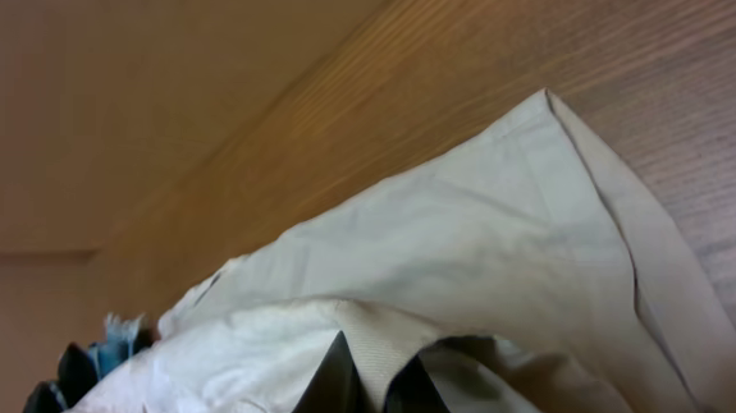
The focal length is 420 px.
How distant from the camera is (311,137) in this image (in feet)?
1.32

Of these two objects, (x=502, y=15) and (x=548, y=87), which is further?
(x=502, y=15)

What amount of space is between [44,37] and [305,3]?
21.0 cm

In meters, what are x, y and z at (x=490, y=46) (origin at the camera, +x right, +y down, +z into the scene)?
(0.083, -0.108, 0.278)

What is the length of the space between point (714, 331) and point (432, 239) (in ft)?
0.51

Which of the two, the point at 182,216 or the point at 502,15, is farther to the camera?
the point at 182,216

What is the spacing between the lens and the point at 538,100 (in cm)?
24.9

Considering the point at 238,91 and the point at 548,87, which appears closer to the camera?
the point at 548,87

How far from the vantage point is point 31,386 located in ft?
2.66

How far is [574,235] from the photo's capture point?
0.23m

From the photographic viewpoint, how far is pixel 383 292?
309 millimetres

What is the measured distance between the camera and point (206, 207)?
533 mm

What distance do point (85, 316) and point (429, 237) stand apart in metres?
0.84

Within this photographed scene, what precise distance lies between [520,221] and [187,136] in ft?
1.34

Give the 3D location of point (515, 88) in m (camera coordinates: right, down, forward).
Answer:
(0.094, -0.075, 0.261)

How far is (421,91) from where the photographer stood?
0.31m

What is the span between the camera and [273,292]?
0.40 metres
